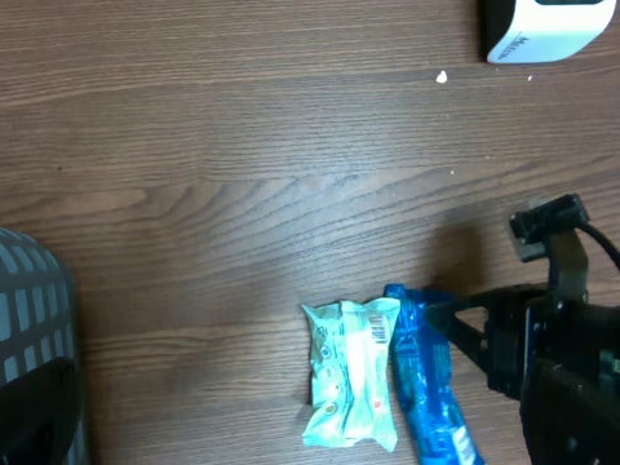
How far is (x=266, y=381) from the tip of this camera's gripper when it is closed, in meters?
0.294

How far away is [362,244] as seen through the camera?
384 mm

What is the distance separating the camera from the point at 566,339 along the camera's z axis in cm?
26.5

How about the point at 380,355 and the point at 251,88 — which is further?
the point at 251,88

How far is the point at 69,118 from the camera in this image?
352mm

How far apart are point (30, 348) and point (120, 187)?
0.530ft

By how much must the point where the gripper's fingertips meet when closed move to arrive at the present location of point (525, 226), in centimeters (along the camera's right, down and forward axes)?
(15.3, -3.8, 20.0)

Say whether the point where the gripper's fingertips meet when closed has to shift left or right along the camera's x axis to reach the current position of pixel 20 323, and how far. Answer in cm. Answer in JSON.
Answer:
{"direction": "left", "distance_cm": 15.7}

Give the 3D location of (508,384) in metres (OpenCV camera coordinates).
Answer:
(0.130, 0.100, 0.278)

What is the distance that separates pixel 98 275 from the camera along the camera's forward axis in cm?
35.3

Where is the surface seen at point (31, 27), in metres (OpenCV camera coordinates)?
(-0.239, -0.176, 0.349)

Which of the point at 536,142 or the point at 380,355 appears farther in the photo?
the point at 536,142

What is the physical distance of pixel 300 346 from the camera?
37.5cm

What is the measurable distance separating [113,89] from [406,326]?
0.326m

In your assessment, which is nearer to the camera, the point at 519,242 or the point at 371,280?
the point at 519,242

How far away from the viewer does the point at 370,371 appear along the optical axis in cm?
34.7

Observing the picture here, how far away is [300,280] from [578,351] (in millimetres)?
210

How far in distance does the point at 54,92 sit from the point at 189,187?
14.0 cm

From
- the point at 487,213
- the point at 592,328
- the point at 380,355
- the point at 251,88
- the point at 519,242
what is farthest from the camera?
the point at 487,213

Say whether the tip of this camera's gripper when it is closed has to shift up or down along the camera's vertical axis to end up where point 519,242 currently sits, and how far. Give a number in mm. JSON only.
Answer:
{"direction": "up", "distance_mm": 27}

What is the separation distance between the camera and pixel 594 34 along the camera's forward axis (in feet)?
1.193

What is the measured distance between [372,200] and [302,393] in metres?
0.184

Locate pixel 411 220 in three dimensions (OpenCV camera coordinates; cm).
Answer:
(9.3, -1.1, 39.1)

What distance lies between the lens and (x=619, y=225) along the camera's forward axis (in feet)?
1.375

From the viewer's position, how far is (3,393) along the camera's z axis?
0.071 meters

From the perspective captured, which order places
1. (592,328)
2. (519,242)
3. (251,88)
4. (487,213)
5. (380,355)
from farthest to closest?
(487,213) > (251,88) > (380,355) > (519,242) > (592,328)

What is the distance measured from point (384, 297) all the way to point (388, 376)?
7.2 centimetres
